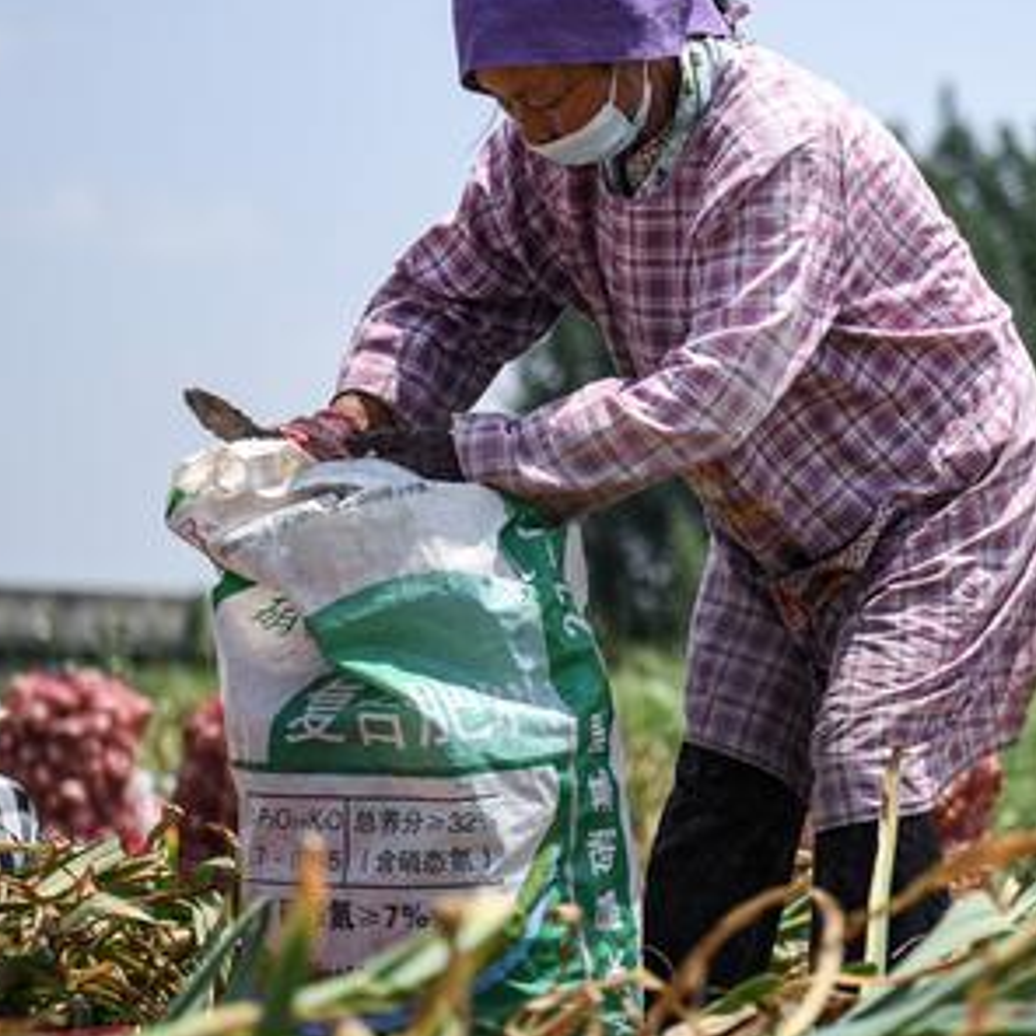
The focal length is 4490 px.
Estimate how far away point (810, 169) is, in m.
4.672
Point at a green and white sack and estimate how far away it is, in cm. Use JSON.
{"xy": [414, 708], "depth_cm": 429.5}
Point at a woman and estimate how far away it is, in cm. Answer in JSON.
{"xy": [733, 400], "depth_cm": 450.9}
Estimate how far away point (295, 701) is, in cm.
435.6
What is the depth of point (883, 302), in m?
4.789
